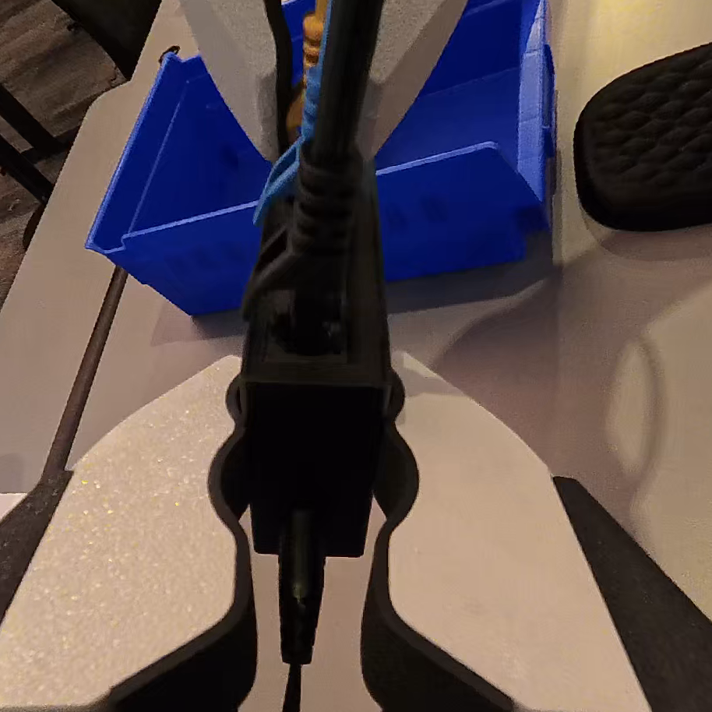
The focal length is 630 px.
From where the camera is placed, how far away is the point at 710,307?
0.34 metres

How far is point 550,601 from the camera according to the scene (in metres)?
0.07

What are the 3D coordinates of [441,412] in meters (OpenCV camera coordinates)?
(0.014, 0.011, 0.110)

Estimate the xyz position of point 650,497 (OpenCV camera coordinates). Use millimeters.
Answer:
(135, 68, 296)

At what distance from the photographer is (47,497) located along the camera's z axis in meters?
0.09

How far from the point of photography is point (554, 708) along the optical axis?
0.06 meters

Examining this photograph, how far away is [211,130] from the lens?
0.57m

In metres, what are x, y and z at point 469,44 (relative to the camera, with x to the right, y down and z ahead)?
(0.081, -0.225, 0.491)

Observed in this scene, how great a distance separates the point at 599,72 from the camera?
1.512 ft

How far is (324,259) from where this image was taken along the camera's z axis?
97mm

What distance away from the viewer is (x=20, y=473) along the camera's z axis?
19.36 inches

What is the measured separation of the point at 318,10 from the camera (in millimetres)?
121
